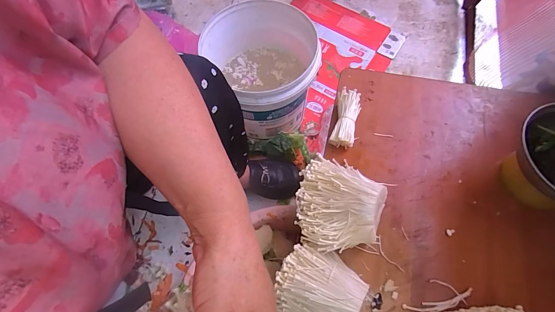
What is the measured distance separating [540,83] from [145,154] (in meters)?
0.672

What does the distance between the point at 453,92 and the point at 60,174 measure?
598 millimetres

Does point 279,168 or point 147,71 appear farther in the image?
point 279,168

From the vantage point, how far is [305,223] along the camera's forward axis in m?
0.415

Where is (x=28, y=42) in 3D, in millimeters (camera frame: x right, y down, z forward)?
(-154, -70, 177)

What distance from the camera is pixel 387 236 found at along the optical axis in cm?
43.6

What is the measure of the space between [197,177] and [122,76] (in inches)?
3.95

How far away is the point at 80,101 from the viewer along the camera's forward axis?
213mm

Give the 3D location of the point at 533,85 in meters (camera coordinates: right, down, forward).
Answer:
(0.478, -0.131, 0.536)

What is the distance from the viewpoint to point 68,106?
20.0 centimetres

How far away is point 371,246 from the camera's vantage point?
43.2 centimetres

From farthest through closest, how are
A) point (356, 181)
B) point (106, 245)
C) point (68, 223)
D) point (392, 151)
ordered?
point (392, 151)
point (356, 181)
point (106, 245)
point (68, 223)

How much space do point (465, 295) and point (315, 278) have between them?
8.34 inches

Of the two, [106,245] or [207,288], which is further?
[106,245]

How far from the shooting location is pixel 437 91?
0.537 meters

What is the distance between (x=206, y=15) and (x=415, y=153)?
85.8 centimetres

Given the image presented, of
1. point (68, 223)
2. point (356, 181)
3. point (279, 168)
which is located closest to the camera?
point (68, 223)

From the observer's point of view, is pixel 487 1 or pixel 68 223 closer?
pixel 68 223

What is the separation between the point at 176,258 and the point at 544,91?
0.843m

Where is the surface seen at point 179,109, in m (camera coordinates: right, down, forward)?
(-0.080, -0.038, 0.235)

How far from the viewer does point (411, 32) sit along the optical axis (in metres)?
0.966

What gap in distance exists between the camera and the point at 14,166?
166mm

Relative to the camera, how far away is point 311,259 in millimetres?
389
